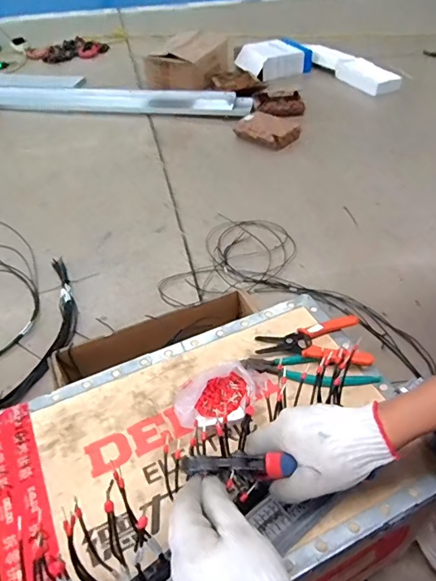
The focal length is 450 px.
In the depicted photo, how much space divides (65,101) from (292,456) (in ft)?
8.73

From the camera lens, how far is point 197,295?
127.7 centimetres

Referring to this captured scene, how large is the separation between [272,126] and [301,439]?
73.55 inches

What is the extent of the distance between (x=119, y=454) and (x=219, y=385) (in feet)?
0.47

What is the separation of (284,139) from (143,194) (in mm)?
694

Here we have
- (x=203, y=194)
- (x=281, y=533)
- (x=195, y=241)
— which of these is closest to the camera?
(x=281, y=533)

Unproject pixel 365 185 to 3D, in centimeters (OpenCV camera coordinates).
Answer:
(56.7, -40.1, 173.0)

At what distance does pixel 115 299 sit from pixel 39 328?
215 millimetres

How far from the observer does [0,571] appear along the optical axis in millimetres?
424

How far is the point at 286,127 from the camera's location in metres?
2.08

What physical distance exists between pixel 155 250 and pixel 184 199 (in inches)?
11.79

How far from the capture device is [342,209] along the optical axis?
1.62 metres

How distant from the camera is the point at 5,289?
1.34 m

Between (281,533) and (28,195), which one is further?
(28,195)

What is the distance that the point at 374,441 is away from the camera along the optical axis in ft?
1.13

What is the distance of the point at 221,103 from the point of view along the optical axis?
2350 millimetres

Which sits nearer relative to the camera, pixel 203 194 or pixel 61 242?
pixel 61 242

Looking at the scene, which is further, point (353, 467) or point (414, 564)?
point (414, 564)

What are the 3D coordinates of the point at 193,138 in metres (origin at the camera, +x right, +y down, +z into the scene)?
(-0.104, -0.656, 1.991)

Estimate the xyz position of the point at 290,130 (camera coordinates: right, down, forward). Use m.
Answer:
(0.329, -0.721, 2.070)

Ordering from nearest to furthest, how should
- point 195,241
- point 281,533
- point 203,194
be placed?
point 281,533
point 195,241
point 203,194

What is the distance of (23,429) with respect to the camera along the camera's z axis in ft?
1.79

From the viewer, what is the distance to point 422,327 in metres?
1.19
